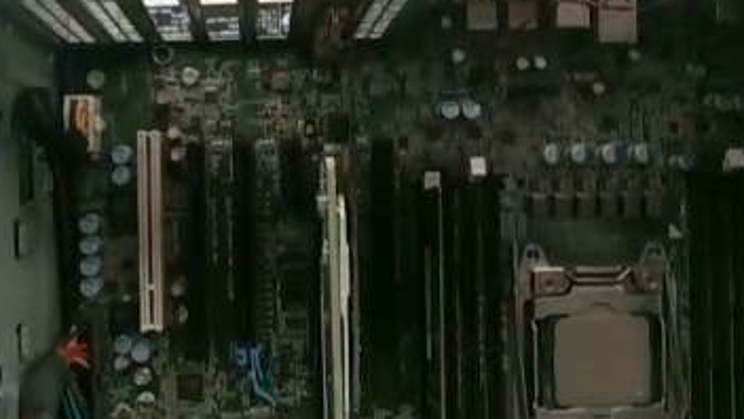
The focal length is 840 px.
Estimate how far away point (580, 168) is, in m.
0.38
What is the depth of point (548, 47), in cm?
37.5
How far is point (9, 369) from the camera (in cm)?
29.8
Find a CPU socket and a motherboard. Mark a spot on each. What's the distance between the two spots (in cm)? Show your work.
CPU socket: at (597, 337), depth ≈ 37.1 cm
Motherboard: at (396, 282), depth ≈ 37.4 cm
Offset in the image plane ≈ 9.2 cm
Depth offset = 37.4 - 37.1 = 0.3 cm
Total distance = √(offset in the image plane² + depth offset²) = √(9.2² + 0.3²) = 9.2 cm
